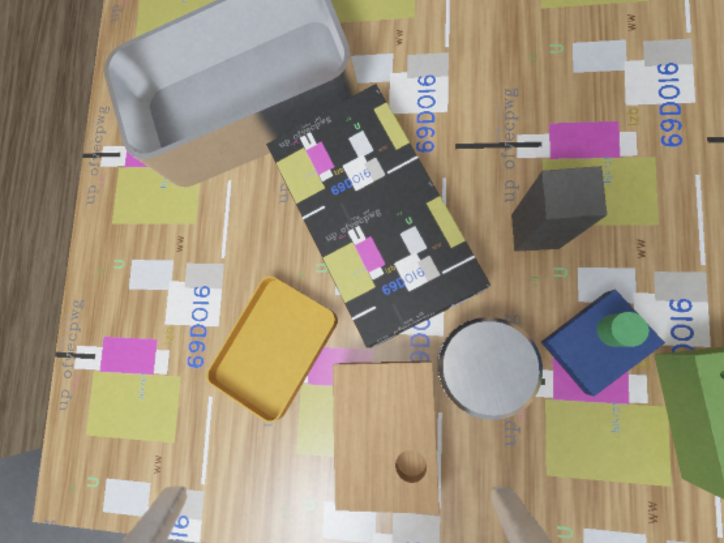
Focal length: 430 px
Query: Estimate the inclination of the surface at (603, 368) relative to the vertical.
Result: ~90 deg
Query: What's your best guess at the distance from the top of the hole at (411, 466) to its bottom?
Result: ~2 cm
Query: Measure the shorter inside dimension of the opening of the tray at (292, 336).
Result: ~8 cm
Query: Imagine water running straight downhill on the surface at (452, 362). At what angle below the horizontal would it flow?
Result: ~0 deg
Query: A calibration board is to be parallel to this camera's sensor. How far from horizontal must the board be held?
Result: ~13 deg
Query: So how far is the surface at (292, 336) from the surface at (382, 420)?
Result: ~12 cm
